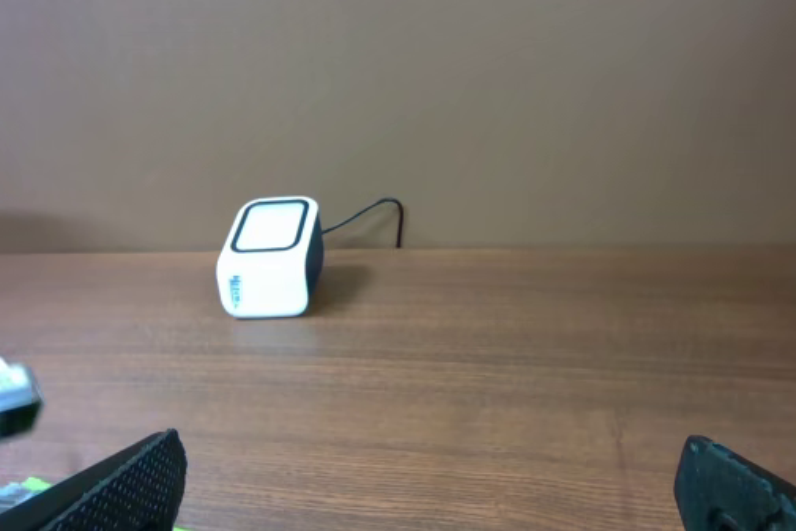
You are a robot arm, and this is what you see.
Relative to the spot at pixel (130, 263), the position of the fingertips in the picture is lower.
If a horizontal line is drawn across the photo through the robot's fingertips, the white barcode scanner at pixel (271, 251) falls above it.
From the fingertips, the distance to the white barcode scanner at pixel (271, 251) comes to 43.2 cm.
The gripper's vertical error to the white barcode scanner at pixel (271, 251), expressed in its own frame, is 11.7 cm down.
